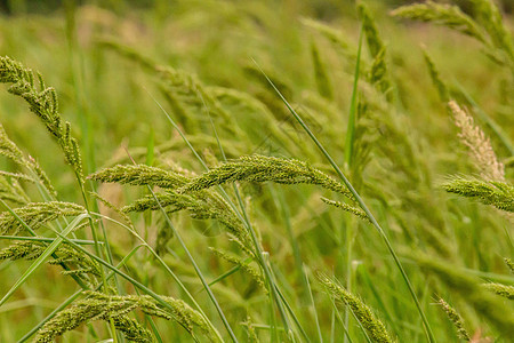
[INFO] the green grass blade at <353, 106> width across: 0.8 cm.
